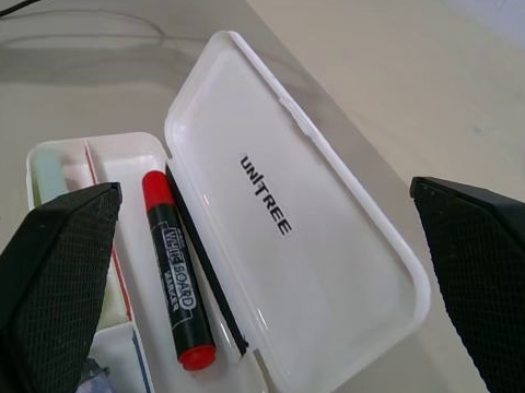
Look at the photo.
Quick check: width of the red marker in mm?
17 mm

